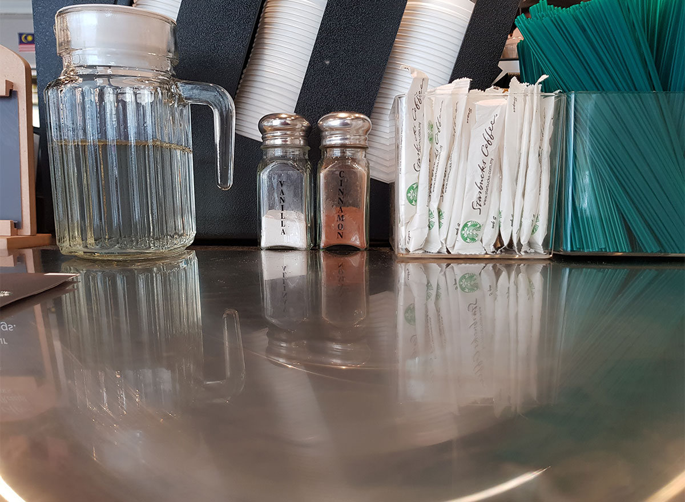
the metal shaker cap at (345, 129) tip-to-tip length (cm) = 4
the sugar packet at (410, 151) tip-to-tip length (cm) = 13
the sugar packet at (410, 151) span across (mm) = 21
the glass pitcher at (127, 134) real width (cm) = 14
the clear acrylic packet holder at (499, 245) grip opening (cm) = 12
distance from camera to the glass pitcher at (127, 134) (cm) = 54
